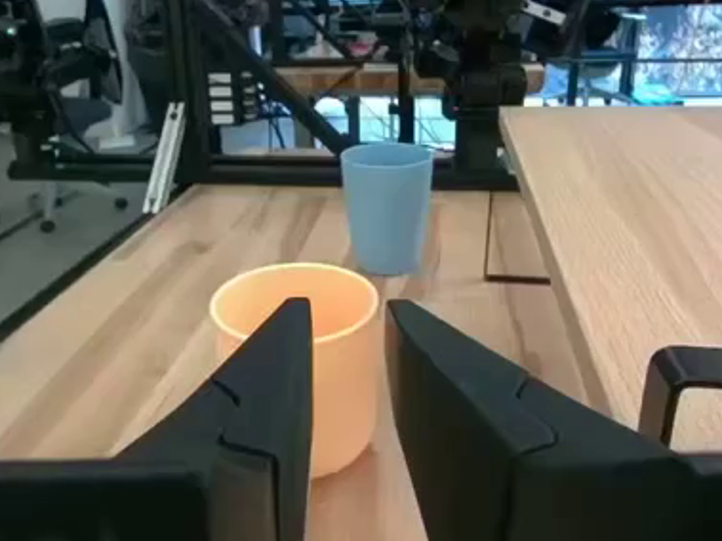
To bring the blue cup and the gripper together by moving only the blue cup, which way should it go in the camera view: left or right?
left

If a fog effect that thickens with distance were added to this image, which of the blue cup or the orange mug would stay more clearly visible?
the orange mug

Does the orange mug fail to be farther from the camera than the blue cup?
yes

